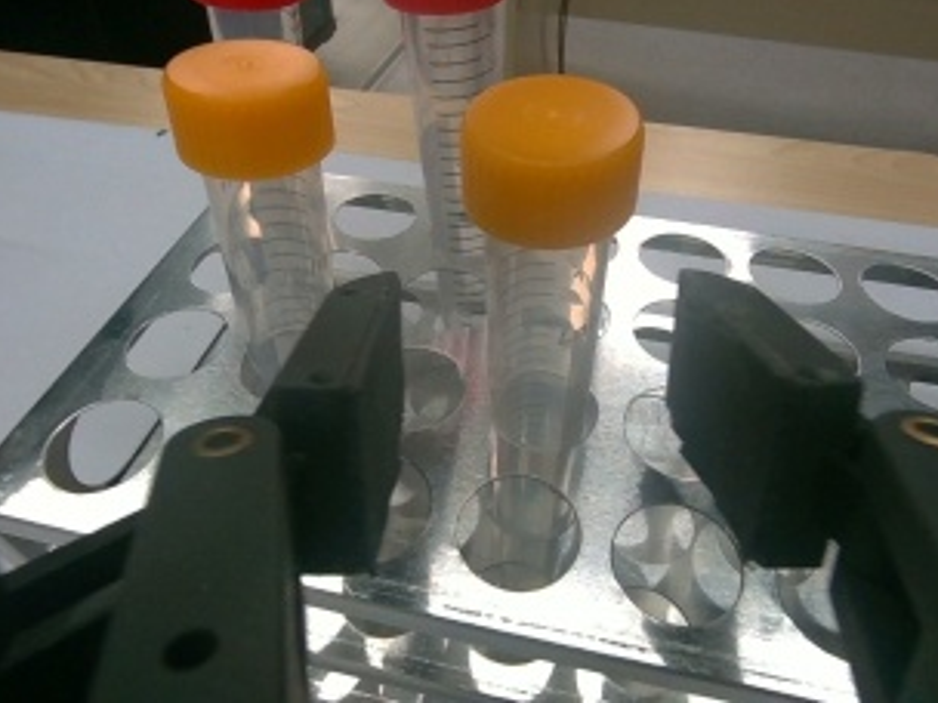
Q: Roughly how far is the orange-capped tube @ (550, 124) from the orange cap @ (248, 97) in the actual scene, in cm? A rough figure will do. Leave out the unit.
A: 4
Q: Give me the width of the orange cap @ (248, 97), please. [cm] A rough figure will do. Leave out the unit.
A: 2
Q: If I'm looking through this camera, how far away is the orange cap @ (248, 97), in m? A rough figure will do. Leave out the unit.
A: 0.08
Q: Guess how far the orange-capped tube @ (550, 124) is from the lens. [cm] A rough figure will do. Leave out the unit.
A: 8
